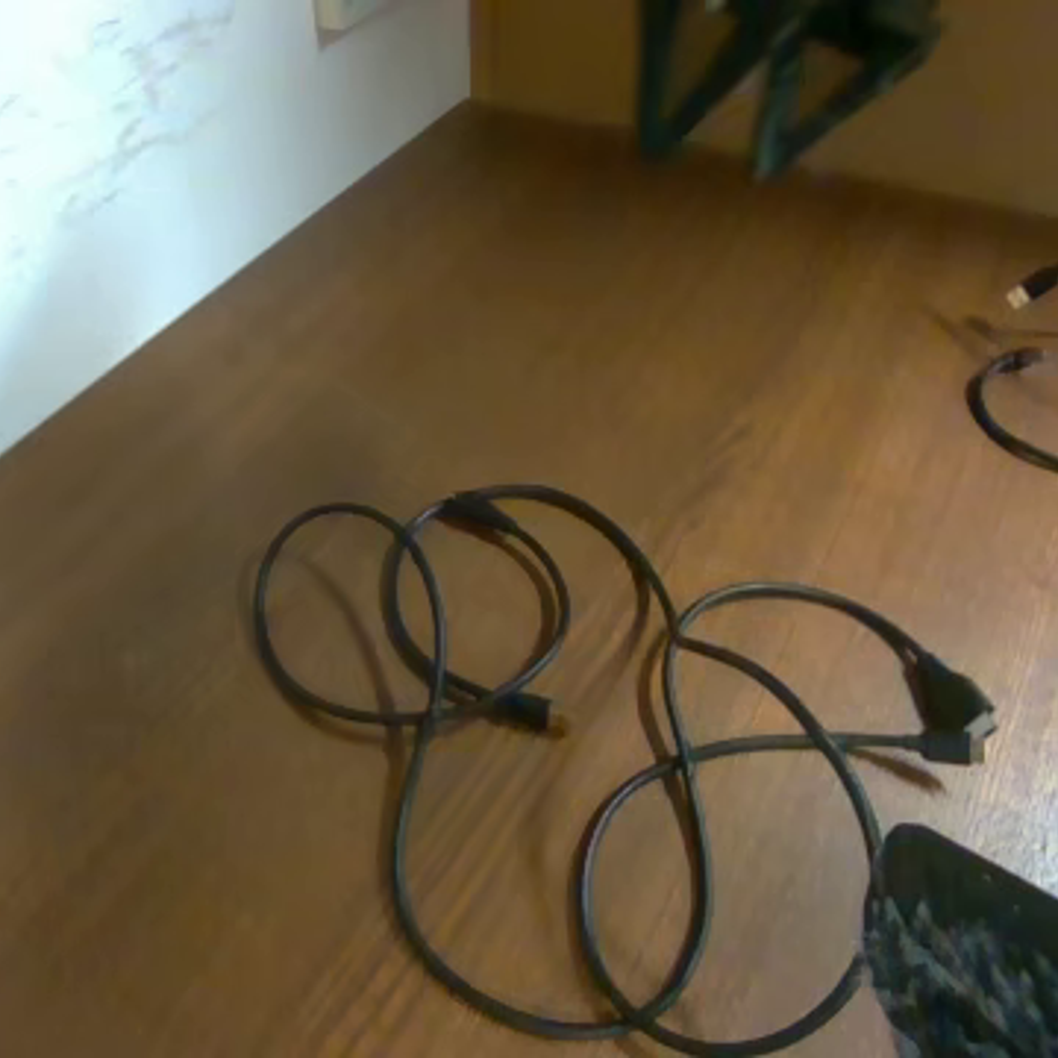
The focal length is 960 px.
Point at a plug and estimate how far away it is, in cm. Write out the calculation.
Pixel: (956, 706)
Edge pixels: (953, 671), (953, 762)
Apparent size = 762 − 671 = 91 px
Physical size ≈ 4.6 cm
Depth = focal length × physical size ÷ apparent size = 960 × 4.6 ÷ 91 = 48.5 cm
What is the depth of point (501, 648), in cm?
50.7
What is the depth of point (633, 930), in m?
0.402
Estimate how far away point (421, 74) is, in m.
0.913
